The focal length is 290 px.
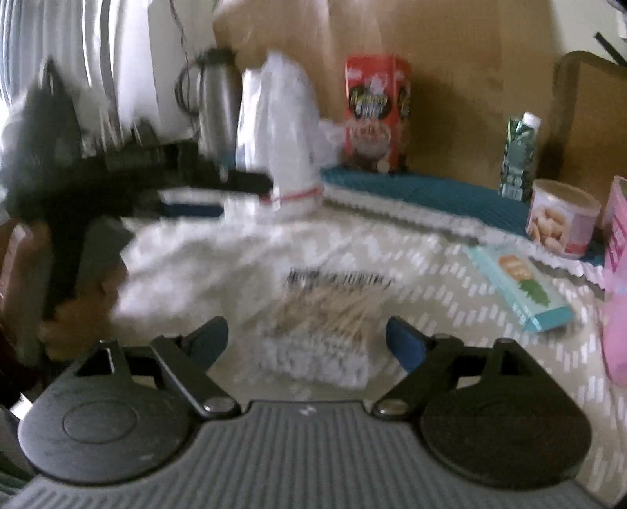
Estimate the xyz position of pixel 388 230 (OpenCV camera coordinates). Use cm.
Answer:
(7.9, -2.0, 26.7)

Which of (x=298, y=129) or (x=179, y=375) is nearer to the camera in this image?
(x=179, y=375)

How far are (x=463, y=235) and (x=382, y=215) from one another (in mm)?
87

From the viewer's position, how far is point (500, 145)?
0.376m

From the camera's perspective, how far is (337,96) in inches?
21.00

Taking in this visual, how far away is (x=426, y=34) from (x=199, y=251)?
18.94 inches

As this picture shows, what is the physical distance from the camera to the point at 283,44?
53.3cm

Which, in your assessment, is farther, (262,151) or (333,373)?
(262,151)

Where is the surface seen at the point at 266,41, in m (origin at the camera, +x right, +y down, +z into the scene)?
(-0.090, -0.491, 0.548)

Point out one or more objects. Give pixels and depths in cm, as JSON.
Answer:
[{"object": "red box", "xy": [374, 113], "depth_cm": 38.9}, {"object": "teal packet", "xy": [521, 281], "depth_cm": 16.5}]

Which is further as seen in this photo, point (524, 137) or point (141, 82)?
point (141, 82)

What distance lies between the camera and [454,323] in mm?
159

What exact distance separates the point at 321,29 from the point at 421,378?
0.626 metres

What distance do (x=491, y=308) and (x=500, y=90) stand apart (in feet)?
1.258

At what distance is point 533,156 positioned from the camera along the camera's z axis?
0.306 m

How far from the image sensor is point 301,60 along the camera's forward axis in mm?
533

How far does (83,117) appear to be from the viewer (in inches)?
24.84

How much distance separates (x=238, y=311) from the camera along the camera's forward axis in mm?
191
